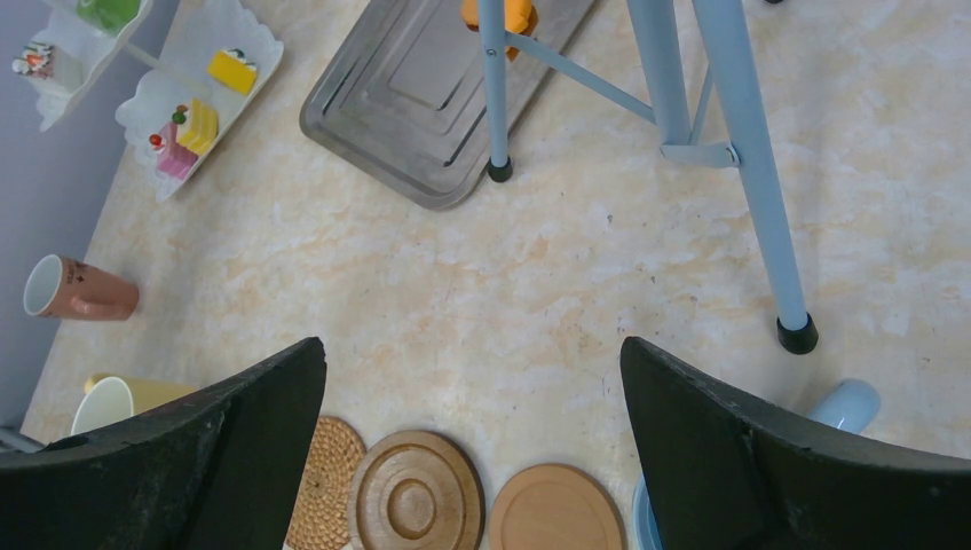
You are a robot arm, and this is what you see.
If this photo were mirrored left to right, would the yellow cup end up on the left half?
A) no B) yes
Answer:
A)
If something struck the yellow cup on its right as seen in the photo, would the yellow cup move toward the middle or the edge of the frame?
A) the edge B) the middle
Answer:
A)
